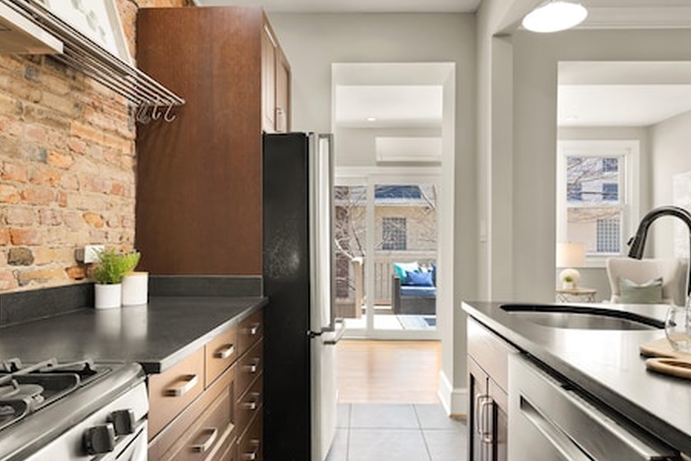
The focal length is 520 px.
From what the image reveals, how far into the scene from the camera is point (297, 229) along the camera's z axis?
2.57 m

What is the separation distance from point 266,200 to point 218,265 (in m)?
0.40

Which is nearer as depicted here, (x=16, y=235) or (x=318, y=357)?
(x=16, y=235)

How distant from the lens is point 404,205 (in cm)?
641

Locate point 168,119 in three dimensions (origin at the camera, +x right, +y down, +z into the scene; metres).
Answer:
(-0.89, -0.56, 2.64)

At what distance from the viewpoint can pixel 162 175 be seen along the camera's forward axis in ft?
8.61

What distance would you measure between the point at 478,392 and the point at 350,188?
4.73 metres

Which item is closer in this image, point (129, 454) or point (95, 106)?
point (129, 454)

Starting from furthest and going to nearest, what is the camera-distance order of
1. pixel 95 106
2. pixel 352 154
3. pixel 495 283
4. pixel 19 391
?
pixel 352 154 → pixel 495 283 → pixel 95 106 → pixel 19 391

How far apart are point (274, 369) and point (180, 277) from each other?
2.16 feet

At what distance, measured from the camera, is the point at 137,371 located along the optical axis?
43.5 inches

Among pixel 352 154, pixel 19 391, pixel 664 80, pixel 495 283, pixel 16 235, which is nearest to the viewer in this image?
pixel 19 391

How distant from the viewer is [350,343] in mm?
6040

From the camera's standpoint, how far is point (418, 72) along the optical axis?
149 inches

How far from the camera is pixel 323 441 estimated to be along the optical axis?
254 centimetres

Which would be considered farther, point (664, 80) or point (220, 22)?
point (664, 80)

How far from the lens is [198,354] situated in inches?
59.6

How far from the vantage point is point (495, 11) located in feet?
10.2

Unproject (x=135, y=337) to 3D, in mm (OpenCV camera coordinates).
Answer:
(-593, 303, 1465)

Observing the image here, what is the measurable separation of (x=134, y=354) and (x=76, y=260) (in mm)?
1039

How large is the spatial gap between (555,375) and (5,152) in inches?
69.4

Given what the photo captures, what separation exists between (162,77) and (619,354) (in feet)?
7.86

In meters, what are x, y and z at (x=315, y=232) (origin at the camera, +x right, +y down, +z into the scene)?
(-0.15, 0.01, 2.53)
